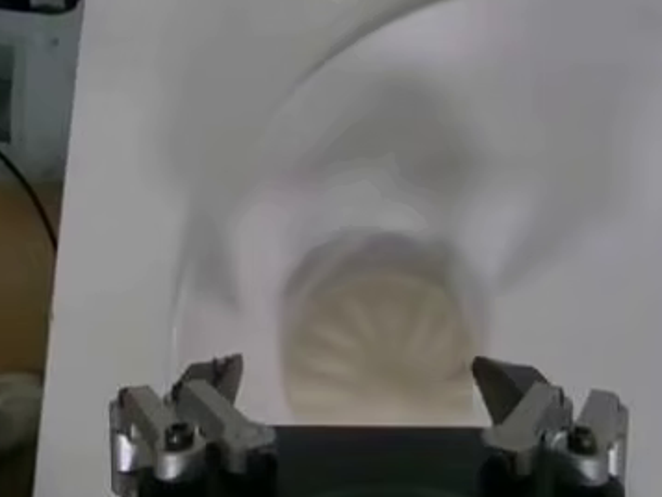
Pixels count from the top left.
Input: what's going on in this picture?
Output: a two-fingered gripper is over a pale surface, with a blurry round beige thing with radial ridges between its fingers.
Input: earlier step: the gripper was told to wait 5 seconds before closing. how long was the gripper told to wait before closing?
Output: 5 seconds
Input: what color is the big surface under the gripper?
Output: white or light grey
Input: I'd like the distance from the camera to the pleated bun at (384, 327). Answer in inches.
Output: 10.1 in
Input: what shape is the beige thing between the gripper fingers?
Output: it's round, with ridges spreading out from the middle.
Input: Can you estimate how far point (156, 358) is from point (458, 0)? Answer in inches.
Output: 7.6 in
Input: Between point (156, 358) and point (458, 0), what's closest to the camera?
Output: Point (458, 0)
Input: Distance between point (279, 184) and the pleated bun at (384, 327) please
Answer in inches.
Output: 2.9 in
